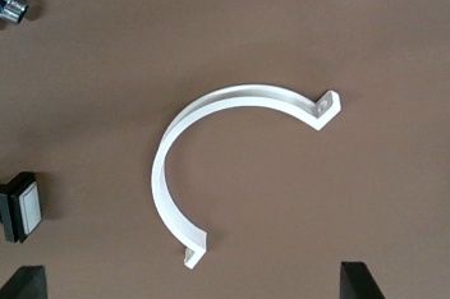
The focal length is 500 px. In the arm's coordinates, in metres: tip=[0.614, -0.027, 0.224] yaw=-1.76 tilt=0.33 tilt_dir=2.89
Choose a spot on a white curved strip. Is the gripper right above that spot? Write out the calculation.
White curved strip: at (265, 96)
Where the gripper would land: (219, 45)
Offset right in the image ≈ 0.035 m
Offset up in the image ≈ -0.040 m
Image right, in the arm's axes = (cos(yaw), sin(yaw)) = (cos(-1.76), sin(-1.76)) = (-0.188, -0.982)
Image up, in the arm's axes = (-sin(yaw), cos(yaw)) = (0.982, -0.188)
Move = offset right · image right + offset up · image up = 0.035 · (-0.188, -0.982) + (-0.040) · (0.982, -0.188) = (-0.046, -0.027) m
New position = tip + move = (0.614, -0.027) + (-0.046, -0.027) = (0.568, -0.054) m
Length of the move = √((-0.046)² + (-0.027)²) = 0.053 m
Lined up (within 0.02 m)? 0.053 ≥ 0.02, so no
